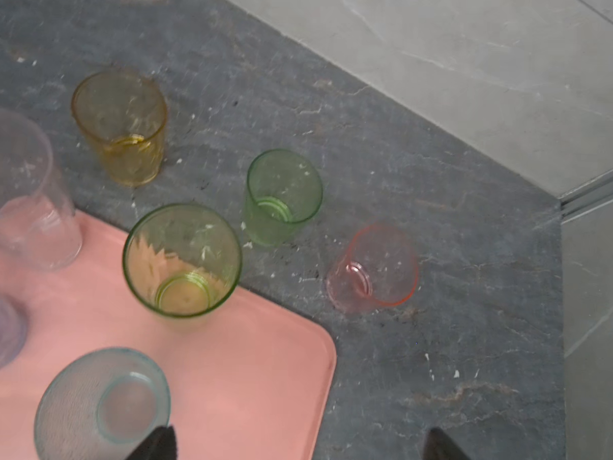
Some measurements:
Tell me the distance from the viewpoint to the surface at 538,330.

Around 525 mm

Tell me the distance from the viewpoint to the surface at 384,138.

Around 568 mm

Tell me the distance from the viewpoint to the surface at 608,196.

Around 629 mm

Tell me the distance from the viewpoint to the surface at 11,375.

Around 296 mm

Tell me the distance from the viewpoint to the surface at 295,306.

Around 410 mm

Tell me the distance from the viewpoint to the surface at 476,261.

Around 535 mm

